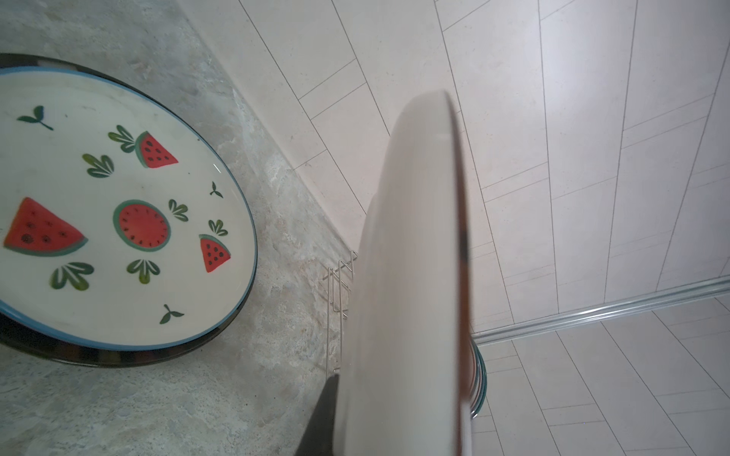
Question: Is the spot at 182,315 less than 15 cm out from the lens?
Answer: No.

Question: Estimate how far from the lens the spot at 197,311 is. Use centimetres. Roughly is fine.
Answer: 22

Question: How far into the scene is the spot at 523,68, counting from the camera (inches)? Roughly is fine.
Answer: 17

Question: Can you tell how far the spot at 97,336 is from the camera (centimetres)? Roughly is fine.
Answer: 15

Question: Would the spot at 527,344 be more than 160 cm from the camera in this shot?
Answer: No.

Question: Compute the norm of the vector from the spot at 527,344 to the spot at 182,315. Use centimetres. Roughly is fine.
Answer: 100

